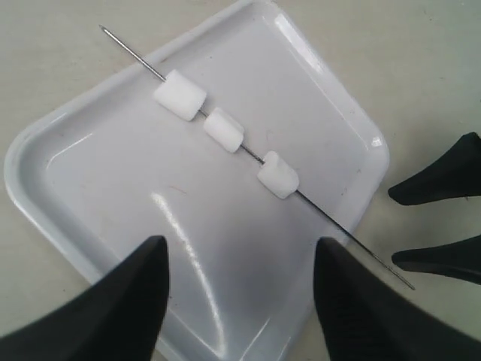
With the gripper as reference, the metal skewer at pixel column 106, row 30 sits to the left.
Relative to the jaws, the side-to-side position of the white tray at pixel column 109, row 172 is 3.1 inches to the left.
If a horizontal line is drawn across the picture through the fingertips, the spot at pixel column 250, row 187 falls above it.
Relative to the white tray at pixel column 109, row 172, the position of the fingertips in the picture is lower.
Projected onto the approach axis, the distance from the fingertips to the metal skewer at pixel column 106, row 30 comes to 6.3 inches.
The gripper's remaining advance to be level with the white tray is 3.9 inches.
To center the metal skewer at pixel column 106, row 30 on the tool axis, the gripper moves 3.5 inches to the left and 2.7 inches up.
